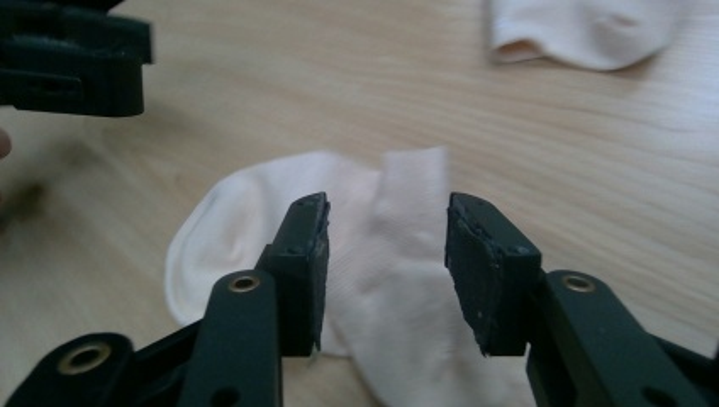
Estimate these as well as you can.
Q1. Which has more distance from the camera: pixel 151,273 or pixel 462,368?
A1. pixel 151,273

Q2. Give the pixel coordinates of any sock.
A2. 373,280

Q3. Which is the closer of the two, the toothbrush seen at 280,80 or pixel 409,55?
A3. No toothbrush in view

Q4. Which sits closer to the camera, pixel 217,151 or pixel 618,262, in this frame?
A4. pixel 618,262

